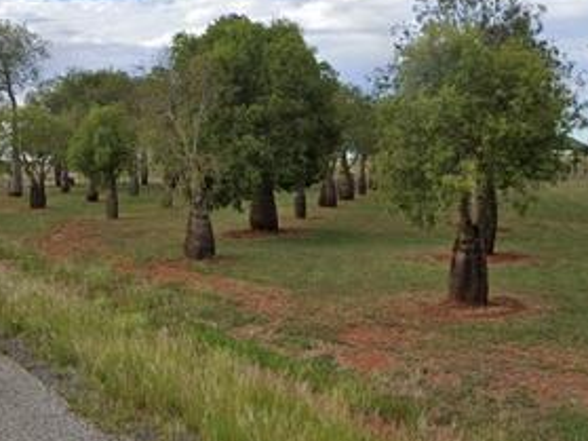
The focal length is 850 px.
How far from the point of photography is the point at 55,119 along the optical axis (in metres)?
58.6

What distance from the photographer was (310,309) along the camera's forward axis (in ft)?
60.9

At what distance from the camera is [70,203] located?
5754cm

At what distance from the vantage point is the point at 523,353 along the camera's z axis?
47.6 ft

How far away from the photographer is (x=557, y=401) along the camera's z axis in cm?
1154

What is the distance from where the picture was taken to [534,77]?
1860cm

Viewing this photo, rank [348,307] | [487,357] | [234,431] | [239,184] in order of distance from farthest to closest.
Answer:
[239,184]
[348,307]
[487,357]
[234,431]

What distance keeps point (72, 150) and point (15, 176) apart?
59.3ft

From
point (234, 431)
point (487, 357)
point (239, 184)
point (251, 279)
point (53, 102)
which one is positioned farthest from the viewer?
point (53, 102)

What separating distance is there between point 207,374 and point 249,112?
22936mm

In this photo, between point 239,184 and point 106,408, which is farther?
point 239,184

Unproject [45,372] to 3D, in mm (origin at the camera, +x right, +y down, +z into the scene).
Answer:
(-3088, 1883, 10312)

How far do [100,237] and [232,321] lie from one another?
1945 centimetres

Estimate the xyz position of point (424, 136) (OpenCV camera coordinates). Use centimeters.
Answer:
(273, -178, 1854)

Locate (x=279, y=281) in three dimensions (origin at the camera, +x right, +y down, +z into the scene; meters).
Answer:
(-0.41, 1.62, 22.61)

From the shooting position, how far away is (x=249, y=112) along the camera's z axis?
31.9m

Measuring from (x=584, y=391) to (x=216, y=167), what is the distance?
735 inches

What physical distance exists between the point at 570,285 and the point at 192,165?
497 inches

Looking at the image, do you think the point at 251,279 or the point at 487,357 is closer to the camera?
the point at 487,357

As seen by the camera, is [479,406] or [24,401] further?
[479,406]

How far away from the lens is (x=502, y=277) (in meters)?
23.5

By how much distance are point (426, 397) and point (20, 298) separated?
7862 millimetres

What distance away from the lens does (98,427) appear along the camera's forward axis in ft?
26.2
